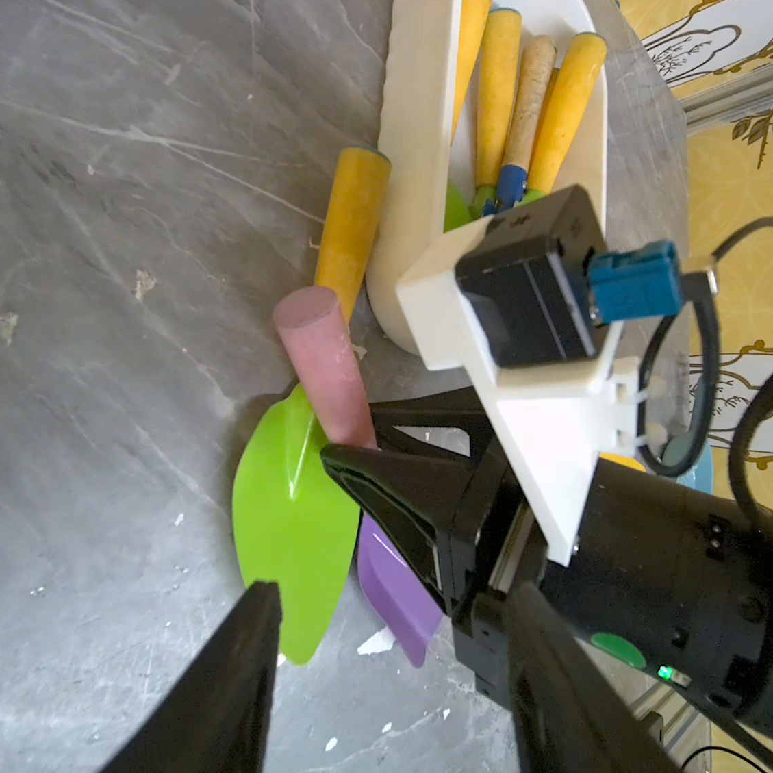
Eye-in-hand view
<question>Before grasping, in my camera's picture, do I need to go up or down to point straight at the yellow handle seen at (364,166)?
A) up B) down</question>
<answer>A</answer>
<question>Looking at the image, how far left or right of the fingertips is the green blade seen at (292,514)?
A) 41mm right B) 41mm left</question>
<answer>B</answer>
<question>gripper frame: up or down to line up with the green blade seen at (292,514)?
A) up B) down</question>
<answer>B</answer>
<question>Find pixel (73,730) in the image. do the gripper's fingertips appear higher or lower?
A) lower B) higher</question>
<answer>B</answer>
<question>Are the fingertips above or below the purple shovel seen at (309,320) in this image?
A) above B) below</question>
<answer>B</answer>
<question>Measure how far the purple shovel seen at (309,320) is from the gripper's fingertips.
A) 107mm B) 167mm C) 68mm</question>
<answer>A</answer>
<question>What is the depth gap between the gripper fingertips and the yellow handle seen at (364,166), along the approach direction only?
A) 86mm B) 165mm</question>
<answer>B</answer>
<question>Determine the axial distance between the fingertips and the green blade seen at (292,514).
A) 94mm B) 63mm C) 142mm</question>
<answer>A</answer>
